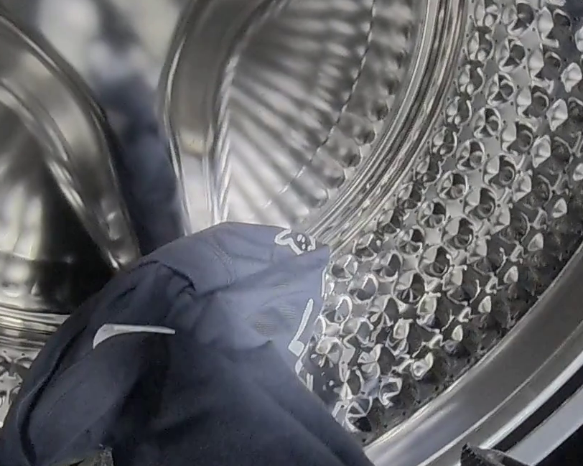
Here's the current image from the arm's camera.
Could you check if point <3, 204> is closer to the camera than 10cm?
Answer:
no
Tell me whether point <188, 98> is closer to the camera than point <393, 169>.
Answer:
yes
Does the camera see point <574, 373> from a shorter distance than point <414, 98>?
Answer:
yes
I'd like the distance from the camera to point <369, 183>. In cm, please. Tell me briefly.
Answer:
Roughly 33.9cm.
How far is point <369, 183> located from point <574, 373>? In cm, please. Tell me briefly.
Answer:
Somewhere around 25.5cm.
How far off is point <3, 204> from point <393, 169>? In cm, please. Answer in a sentence.
Answer:
They're about 30.8cm apart.
Give the depth of point <366, 64> relative to the camera. In cm, please. Tell me briefly.
Answer:
Close to 28.7cm.
